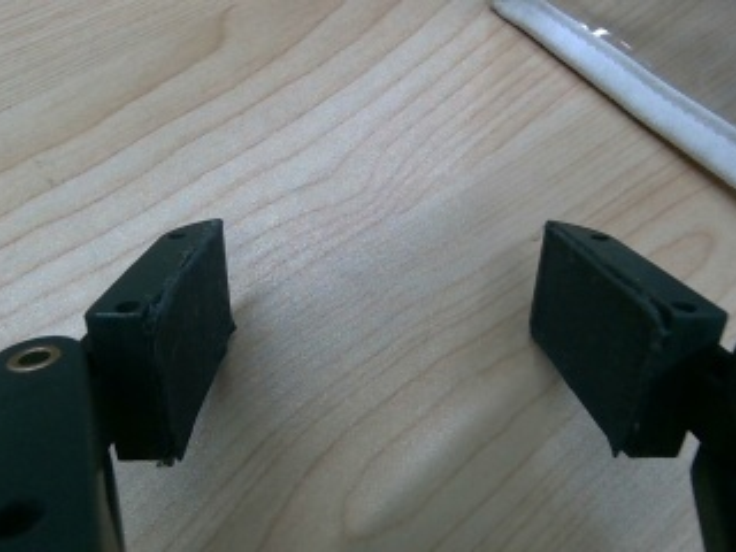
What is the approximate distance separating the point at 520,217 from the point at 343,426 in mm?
62

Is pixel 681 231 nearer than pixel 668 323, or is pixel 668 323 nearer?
pixel 668 323

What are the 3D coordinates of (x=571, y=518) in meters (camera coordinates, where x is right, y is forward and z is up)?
(0.036, 0.089, -0.043)

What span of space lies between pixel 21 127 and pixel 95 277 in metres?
0.049

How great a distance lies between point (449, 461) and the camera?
93 mm

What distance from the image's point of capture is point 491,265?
11.0 centimetres

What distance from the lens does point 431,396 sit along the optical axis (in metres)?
0.097

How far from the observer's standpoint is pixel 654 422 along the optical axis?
66 mm

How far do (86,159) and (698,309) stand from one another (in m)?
0.126

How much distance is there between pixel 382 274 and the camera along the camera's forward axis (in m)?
0.108

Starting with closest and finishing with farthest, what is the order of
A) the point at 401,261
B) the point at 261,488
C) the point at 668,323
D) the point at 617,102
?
the point at 668,323 → the point at 261,488 → the point at 401,261 → the point at 617,102

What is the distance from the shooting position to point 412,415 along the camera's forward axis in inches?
3.77

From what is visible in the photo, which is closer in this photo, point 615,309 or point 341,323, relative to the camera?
point 615,309

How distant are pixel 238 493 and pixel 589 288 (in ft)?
0.227

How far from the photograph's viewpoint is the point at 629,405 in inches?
2.65

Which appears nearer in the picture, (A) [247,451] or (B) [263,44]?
(A) [247,451]

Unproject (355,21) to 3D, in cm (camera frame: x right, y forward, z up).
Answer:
(-0.4, 14.1, 7.2)

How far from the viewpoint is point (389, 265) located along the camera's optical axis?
0.358 feet

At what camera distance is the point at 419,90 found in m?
0.131

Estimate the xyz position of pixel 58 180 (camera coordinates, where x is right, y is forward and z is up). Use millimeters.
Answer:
(-73, 114, 22)

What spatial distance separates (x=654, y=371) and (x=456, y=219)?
0.059 metres

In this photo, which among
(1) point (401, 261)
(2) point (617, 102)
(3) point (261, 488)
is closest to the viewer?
(3) point (261, 488)
